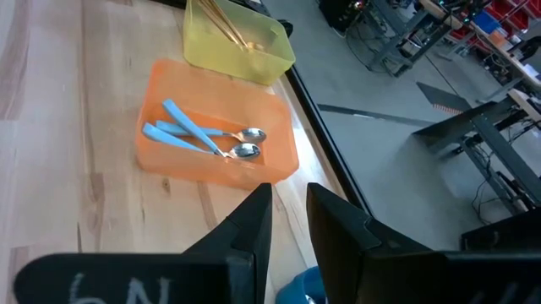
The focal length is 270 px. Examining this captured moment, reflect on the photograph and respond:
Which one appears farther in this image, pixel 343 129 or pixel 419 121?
pixel 419 121

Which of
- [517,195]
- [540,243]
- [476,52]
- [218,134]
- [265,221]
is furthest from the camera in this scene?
[476,52]

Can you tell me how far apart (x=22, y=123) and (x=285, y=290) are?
31.9 cm

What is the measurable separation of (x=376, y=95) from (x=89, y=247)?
3.004 m

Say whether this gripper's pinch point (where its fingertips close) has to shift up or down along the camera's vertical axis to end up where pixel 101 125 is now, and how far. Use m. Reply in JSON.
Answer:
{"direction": "up", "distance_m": 0.047}

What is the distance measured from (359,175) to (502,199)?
1.521m

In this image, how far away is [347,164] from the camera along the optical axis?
480 millimetres

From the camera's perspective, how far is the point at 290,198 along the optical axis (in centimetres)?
39.1

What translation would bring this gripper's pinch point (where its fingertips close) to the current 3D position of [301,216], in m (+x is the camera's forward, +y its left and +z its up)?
(0.273, -0.034, -0.074)

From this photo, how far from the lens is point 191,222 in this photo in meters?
0.302

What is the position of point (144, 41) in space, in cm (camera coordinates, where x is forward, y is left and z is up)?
(42.5, 19.3, 16.9)

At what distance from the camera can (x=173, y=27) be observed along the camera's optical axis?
1.576 feet

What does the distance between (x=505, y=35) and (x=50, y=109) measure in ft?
21.117

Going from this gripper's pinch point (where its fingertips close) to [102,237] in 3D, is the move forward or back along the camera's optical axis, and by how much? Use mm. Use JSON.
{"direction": "forward", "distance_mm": 144}

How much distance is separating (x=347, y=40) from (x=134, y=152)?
353.1 cm

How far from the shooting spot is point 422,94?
139.81 inches

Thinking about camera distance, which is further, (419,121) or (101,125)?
(419,121)

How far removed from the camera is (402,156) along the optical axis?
7.912 feet

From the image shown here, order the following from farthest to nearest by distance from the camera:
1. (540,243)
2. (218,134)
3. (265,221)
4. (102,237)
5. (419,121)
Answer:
(419,121), (540,243), (218,134), (102,237), (265,221)

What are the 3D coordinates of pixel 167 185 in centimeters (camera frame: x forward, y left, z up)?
(31.2, 11.5, -4.0)

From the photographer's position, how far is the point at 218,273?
35mm

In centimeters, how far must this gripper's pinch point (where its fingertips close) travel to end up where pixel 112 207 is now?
23.6

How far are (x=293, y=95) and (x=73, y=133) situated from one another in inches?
14.49

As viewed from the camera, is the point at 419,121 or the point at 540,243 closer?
the point at 540,243

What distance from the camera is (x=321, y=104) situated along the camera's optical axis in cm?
225.3

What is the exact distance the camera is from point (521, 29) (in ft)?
15.967

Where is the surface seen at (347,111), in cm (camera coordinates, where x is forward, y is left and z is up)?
(239.2, -68.6, 34.0)
